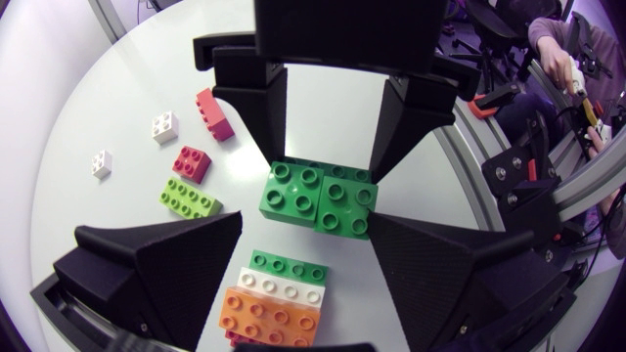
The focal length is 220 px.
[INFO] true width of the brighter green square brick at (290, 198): 3.0 centimeters.
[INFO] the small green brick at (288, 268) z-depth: 16.1 centimeters.
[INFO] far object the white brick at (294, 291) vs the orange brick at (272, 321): The white brick.
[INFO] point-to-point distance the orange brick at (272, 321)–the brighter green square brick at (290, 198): 8.1 centimeters.
